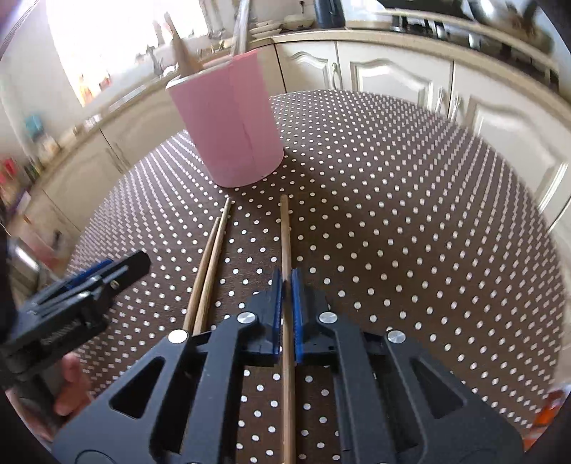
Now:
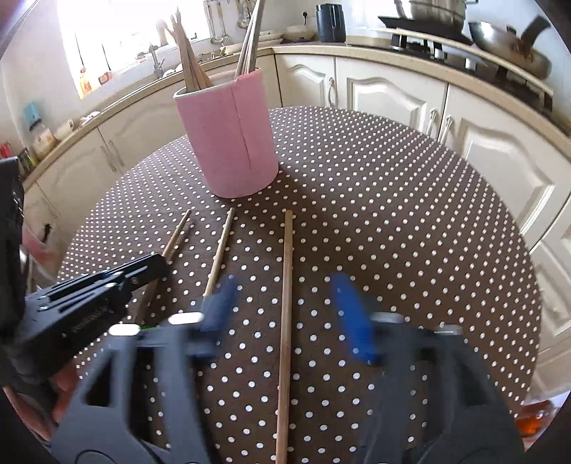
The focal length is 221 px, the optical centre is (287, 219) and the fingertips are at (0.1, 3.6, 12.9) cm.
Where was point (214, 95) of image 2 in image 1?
[208, 80]
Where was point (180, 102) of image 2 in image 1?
[174, 91]
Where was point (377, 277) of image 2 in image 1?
[395, 264]
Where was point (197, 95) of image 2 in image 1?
[190, 81]
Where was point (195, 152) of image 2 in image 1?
[194, 142]
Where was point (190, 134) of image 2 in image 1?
[187, 123]
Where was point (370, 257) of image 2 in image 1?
[387, 242]
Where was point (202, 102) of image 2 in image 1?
[196, 88]
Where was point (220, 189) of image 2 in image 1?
[222, 179]
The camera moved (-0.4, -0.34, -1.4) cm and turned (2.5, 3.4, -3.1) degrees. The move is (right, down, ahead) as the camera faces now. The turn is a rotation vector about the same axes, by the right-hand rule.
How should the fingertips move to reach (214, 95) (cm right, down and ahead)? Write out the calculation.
Match in image 1: (208, 80)
Lens distortion: too large to triangulate
Depth ~ 13.9 cm
Right of the camera ~ -5.4 cm
Down from the camera ~ -9.2 cm
From the fingertips = (right, down, depth) - fingertips = (-5.4, -9.2, 13.9) - (0.1, 3.6, 12.9) = (-5.5, -12.8, 1.0) cm
Between the fingers? no
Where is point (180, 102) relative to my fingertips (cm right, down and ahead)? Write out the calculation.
Match in image 1: (174, 91)
Lens distortion: too large to triangulate
Depth ~ 14.0 cm
Right of the camera ~ -8.3 cm
Down from the camera ~ -9.1 cm
From the fingertips = (right, down, depth) - fingertips = (-8.3, -9.1, 14.0) - (0.1, 3.6, 12.9) = (-8.4, -12.7, 1.1) cm
Between the fingers? no
